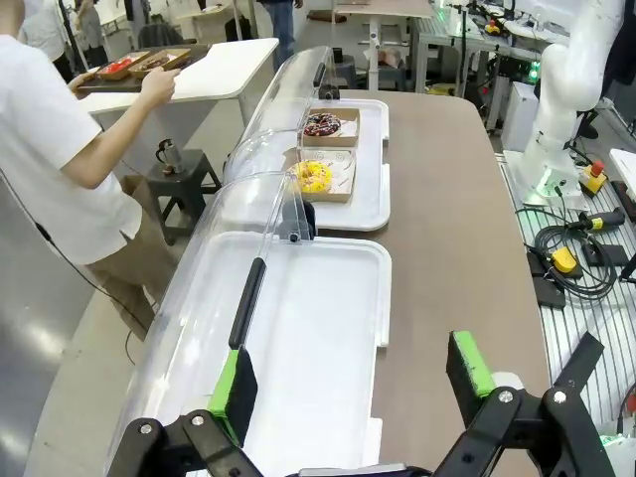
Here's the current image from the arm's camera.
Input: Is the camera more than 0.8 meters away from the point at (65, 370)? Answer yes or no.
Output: Yes.
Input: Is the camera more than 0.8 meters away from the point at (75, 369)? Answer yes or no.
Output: Yes.
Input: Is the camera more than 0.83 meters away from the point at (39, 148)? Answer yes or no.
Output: No.
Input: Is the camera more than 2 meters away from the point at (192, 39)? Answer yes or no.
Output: Yes.
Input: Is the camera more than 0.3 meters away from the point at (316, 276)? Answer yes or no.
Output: Yes.
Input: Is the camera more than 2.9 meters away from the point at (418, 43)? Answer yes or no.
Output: No.
